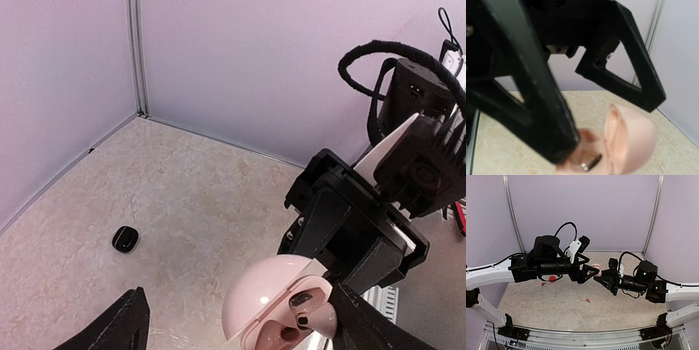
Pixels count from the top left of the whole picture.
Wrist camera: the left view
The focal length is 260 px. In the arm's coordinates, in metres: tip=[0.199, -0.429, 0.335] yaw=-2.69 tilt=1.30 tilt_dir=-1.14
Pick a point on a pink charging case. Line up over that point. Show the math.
Pink charging case: pixel (263, 297)
Going straight down, the gripper lands at: (237, 303)
Gap right in the picture ≈ 0.009 m
Gap up in the picture ≈ -0.001 m
Picture right, in the arm's axes = (cos(yaw), sin(yaw)) = (cos(-2.69), sin(-2.69)) = (-0.900, -0.436)
Picture up, in the arm's axes = (-sin(yaw), cos(yaw)) = (0.436, -0.900)
Move = gap right · picture right + gap up · picture up = 0.009 · (-0.900, -0.436) + (-0.001) · (0.436, -0.900) = (-0.009, -0.003) m
New position = tip + move = (0.199, -0.429) + (-0.009, -0.003) = (0.190, -0.432) m
Length of the move = √((-0.009)² + (-0.003)²) = 0.009 m
Lined up already (within 0.02 m)? 0.009 < 0.02, so yes
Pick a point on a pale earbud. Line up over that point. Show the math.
Pale earbud: pixel (308, 309)
Going straight down, the gripper lands at: (237, 303)
Gap right in the picture ≈ 0.032 m
Gap up in the picture ≈ -0.002 m
Picture right, in the arm's axes = (cos(yaw), sin(yaw)) = (cos(-2.69), sin(-2.69)) = (-0.900, -0.436)
Picture up, in the arm's axes = (-sin(yaw), cos(yaw)) = (0.436, -0.900)
Move = gap right · picture right + gap up · picture up = 0.032 · (-0.900, -0.436) + (-0.002) · (0.436, -0.900) = (-0.030, -0.012) m
New position = tip + move = (0.199, -0.429) + (-0.030, -0.012) = (0.169, -0.441) m
Length of the move = √((-0.030)² + (-0.012)²) = 0.032 m
Lined up already (within 0.02 m)? 0.032 ≥ 0.02, so no
